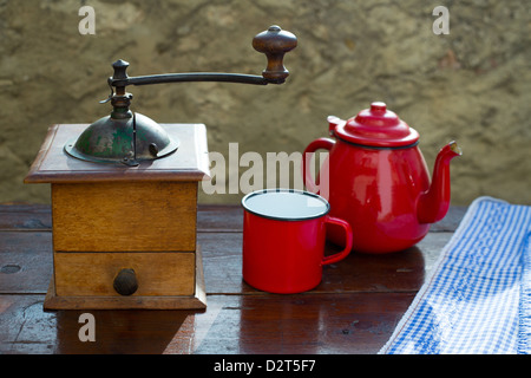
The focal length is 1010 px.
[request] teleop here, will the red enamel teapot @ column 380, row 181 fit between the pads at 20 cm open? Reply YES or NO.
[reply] YES.
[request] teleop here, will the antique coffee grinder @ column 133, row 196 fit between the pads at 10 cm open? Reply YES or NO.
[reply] NO.
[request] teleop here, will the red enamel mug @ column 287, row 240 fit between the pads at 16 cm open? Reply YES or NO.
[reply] YES.
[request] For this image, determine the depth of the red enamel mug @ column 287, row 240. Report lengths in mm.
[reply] From the viewpoint of this photo, the red enamel mug @ column 287, row 240 is 872 mm away.
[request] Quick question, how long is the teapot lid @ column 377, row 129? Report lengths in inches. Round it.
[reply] Judging from the image, the teapot lid @ column 377, row 129 is about 3 in long.
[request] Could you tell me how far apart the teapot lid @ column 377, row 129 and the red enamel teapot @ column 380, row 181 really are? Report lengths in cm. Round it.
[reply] From the teapot lid @ column 377, row 129 to the red enamel teapot @ column 380, row 181 it is 5 cm.
